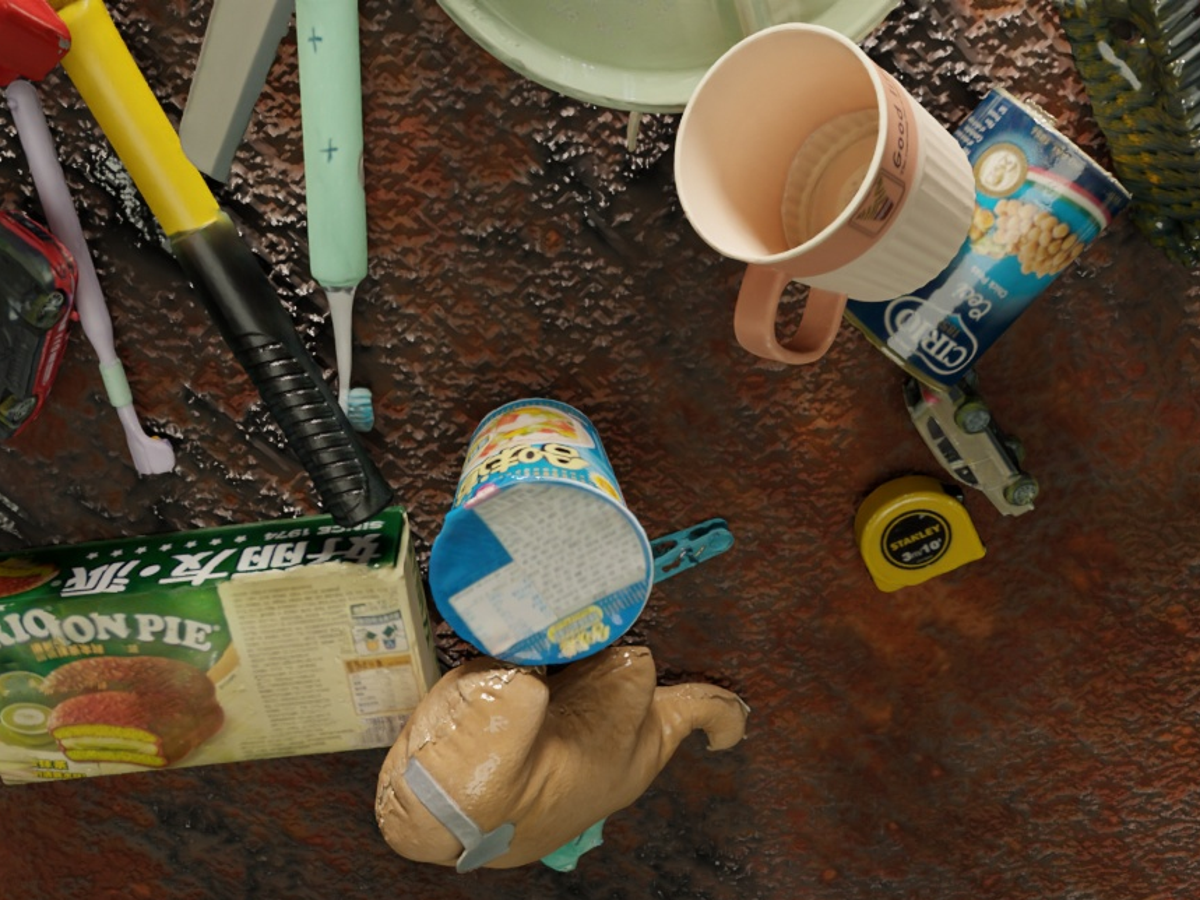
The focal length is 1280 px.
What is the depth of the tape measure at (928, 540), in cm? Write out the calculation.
Edge pixels: (859, 551), (965, 507)
Actual size parallel to the image plane ≈ 5.8 cm
Apparent size = √((965 - 859)² + (551 - 507)²) = 115 px
Distance from the camera = focal length × actual size / apparent size = 1280 × 5.8 / 115 = 64.6 cm
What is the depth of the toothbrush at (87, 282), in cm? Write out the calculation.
Edge pixels: (13, 81), (159, 475)
Actual size parallel to the image plane ≈ 19.5 cm
Apparent size = √((159 - 13)² + (475 - 81)²) = 420 px
Distance from the camera = focal length × actual size / apparent size = 1280 × 19.5 / 420 = 59.4 cm
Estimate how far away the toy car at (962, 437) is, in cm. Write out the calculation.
Edge pixels: (925, 383), (1004, 515)
Actual size parallel to the image plane ≈ 7.5 cm
Apparent size = √((1004 - 925)² + (515 - 383)²) = 154 px
Distance from the camera = focal length × actual size / apparent size = 1280 × 7.5 / 154 = 62.3 cm
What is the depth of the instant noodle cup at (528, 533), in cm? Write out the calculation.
Edge pixels: (541, 398), (541, 664)
Actual size parallel to the image plane ≈ 12.5 cm
Apparent size = 664 - 398 = 266 px
Distance from the camera = focal length × actual size / apparent size = 1280 × 12.5 / 266 = 60.2 cm
